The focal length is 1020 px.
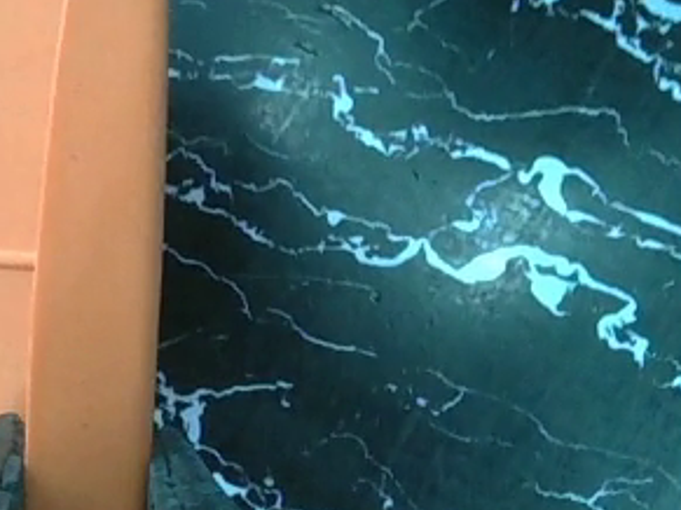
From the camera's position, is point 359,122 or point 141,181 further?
point 359,122

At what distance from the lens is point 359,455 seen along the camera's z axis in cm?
43.9

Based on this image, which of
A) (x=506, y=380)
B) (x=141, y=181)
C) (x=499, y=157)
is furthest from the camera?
(x=499, y=157)

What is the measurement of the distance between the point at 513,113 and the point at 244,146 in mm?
122

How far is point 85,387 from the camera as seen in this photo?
0.12 metres

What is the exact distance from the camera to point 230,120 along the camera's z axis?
0.50 meters

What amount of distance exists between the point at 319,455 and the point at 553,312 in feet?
0.37

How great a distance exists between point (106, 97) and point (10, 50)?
0.097 ft

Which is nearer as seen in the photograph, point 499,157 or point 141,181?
point 141,181

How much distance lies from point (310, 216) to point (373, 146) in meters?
0.04

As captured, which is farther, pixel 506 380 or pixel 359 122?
pixel 359 122

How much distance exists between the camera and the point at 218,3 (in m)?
0.53

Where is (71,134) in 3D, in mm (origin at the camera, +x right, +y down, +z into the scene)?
(-32, -14, 118)

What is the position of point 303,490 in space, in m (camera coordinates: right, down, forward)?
(-0.016, 0.101, 0.438)

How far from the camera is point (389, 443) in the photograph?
1.438 ft

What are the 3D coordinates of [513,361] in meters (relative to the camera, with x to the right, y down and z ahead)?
(0.069, 0.044, 0.441)

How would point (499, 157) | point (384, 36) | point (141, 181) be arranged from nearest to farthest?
1. point (141, 181)
2. point (499, 157)
3. point (384, 36)

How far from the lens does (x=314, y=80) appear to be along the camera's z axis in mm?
501

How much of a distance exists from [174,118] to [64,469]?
40.8 centimetres

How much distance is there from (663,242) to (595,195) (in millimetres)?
33

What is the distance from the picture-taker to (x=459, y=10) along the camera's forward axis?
19.63 inches

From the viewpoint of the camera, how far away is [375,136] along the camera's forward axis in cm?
48.6

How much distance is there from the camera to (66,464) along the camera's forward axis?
0.380 feet
